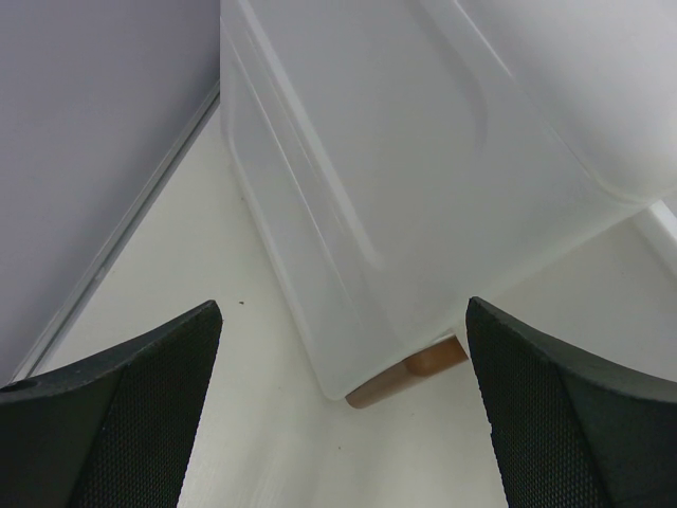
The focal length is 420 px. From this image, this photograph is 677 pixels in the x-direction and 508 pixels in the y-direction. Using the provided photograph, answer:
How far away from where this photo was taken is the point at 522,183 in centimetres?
15.7

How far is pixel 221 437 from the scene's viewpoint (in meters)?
0.468

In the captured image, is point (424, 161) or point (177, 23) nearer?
point (424, 161)

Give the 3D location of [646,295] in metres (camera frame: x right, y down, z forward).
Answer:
(0.111, 0.015, 0.150)

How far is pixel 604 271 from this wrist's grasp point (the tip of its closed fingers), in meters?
0.102

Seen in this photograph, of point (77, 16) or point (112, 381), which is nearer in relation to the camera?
point (112, 381)

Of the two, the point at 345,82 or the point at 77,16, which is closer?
the point at 345,82

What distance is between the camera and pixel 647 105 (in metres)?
0.113

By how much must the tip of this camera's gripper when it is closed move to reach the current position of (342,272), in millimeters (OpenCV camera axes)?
(0, -5, 184)

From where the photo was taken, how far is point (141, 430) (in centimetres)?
9.8

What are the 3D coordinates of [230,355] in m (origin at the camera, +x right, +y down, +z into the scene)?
(-0.141, 0.123, 0.510)

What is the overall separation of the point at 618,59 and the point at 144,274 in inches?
21.08

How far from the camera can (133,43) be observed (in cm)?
46.8

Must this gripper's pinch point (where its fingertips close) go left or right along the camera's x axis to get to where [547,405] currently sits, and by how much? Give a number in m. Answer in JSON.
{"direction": "right", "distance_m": 0.042}

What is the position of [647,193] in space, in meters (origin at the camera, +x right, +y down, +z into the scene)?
(0.088, -0.018, 0.119)

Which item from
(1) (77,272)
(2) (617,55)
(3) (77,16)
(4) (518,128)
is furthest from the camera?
(1) (77,272)

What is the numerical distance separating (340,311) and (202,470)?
0.255 metres

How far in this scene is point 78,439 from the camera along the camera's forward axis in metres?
0.077

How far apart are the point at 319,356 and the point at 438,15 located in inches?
13.82

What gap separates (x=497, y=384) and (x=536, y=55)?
4.13 inches

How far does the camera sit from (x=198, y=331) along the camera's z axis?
0.132 m

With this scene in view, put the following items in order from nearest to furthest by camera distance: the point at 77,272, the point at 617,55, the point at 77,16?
the point at 617,55 < the point at 77,16 < the point at 77,272

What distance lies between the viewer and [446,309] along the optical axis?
0.224 metres

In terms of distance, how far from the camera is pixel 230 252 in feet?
1.873

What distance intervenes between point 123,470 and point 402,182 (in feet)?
0.599

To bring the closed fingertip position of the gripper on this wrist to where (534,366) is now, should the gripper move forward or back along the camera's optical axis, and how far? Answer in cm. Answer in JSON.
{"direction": "back", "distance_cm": 6.2}

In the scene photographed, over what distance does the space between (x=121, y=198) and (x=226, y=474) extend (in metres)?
0.380
